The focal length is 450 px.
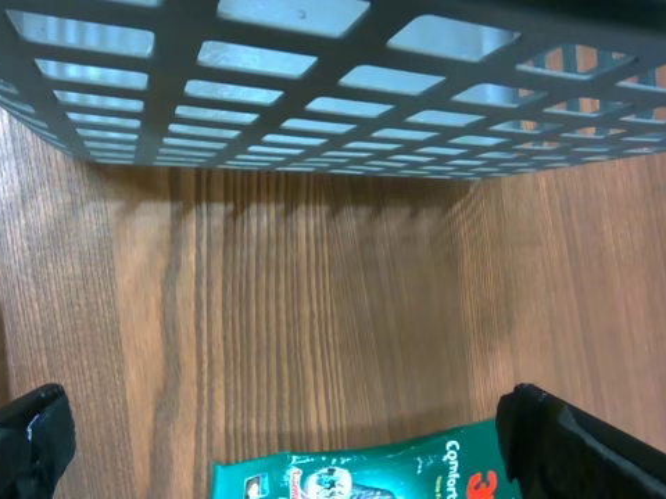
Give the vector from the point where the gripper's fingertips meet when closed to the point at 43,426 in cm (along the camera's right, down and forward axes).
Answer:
(-4.4, -0.1, -1.6)

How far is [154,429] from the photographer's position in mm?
280

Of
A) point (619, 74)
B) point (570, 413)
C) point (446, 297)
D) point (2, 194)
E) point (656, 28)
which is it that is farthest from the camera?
point (446, 297)

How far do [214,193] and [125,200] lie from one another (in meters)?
0.059

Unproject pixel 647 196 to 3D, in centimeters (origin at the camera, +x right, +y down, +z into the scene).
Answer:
(33.8, -5.8, 51.7)

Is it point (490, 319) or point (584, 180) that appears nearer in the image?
point (490, 319)

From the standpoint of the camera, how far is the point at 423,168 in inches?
11.25

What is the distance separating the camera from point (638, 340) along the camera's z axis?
492mm

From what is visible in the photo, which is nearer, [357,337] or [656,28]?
[656,28]

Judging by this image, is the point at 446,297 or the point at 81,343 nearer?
the point at 81,343

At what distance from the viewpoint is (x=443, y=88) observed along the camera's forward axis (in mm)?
135

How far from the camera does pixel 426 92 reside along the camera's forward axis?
13.7 centimetres

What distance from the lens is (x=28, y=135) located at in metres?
0.260

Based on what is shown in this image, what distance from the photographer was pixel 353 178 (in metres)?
0.358

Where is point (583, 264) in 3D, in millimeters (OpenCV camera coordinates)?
(245, 14, 465)

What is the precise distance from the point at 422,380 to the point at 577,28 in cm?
31.1

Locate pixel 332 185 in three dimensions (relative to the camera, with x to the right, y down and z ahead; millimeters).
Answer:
(-1, -50, 349)

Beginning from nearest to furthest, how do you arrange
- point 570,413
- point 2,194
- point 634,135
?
1. point 570,413
2. point 634,135
3. point 2,194

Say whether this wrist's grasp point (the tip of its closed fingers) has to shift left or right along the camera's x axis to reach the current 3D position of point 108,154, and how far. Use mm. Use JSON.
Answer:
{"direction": "left", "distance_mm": 103}

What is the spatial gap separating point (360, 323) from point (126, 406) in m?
0.175

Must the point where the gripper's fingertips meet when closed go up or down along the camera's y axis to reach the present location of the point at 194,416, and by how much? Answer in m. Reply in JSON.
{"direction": "down", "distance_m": 0.078}

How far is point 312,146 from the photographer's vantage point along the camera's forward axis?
0.203 metres

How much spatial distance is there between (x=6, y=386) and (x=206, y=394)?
11.9 centimetres

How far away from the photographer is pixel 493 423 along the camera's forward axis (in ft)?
1.252

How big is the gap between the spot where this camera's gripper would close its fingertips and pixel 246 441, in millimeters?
238

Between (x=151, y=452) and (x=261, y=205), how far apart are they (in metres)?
0.181

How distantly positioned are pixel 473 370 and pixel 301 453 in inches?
6.59
